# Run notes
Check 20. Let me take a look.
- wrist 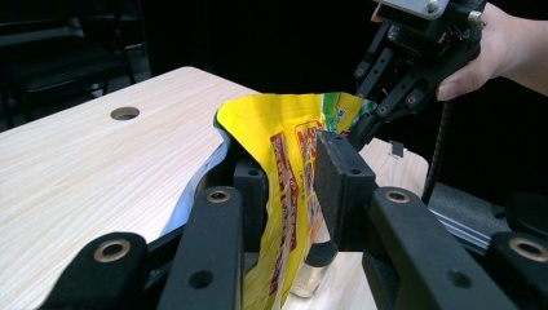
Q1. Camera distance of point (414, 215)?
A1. 0.067 m from the camera.

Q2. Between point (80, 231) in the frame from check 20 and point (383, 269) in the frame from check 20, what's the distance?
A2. Best guess: 0.357 m.

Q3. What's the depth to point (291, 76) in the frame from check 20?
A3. That's 1.322 m.

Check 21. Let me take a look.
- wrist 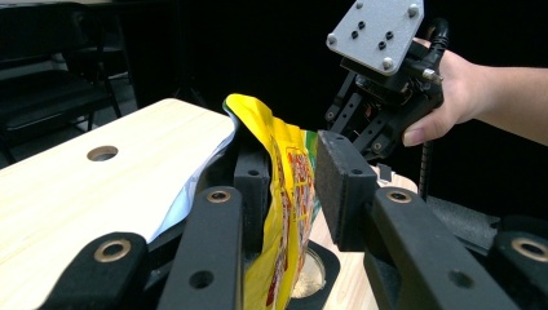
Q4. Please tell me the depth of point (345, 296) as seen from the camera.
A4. It's about 0.324 m away.

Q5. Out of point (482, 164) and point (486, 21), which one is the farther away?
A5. Point (482, 164), by depth.

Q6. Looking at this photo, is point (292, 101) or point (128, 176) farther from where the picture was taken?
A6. Looks like point (292, 101).

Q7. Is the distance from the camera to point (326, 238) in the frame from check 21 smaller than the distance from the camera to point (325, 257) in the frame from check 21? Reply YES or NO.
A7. NO

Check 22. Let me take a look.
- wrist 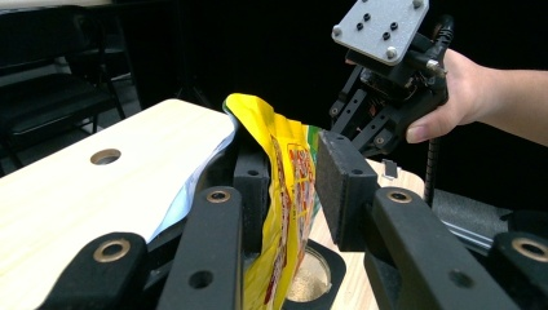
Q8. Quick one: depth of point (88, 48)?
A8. Depth: 1.155 m.

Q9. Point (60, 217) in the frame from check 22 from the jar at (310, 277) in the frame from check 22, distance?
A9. About 0.355 m.

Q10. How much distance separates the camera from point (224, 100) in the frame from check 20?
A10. That's 0.601 m.

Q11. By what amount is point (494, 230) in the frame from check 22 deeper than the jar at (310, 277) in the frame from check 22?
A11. Point (494, 230) in the frame from check 22 is 0.985 m farther back.

